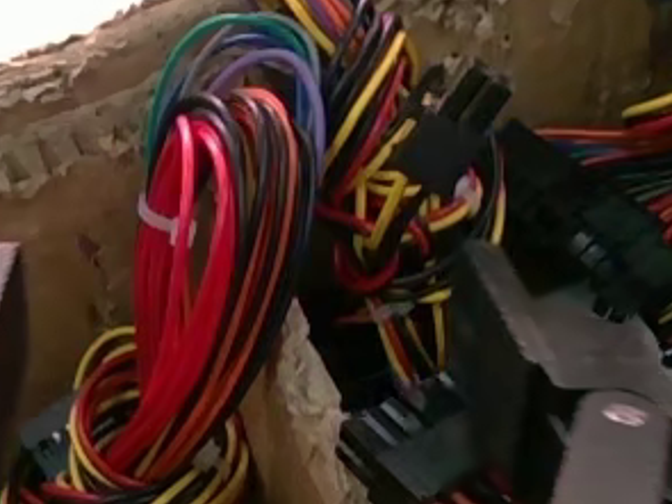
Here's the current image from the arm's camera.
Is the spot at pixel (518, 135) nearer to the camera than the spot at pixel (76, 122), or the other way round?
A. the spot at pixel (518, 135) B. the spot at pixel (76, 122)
B

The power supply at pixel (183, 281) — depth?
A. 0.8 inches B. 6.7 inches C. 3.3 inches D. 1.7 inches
B

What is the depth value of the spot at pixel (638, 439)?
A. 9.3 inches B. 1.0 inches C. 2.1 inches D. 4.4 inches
D

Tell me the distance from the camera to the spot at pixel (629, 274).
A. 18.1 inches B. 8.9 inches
B

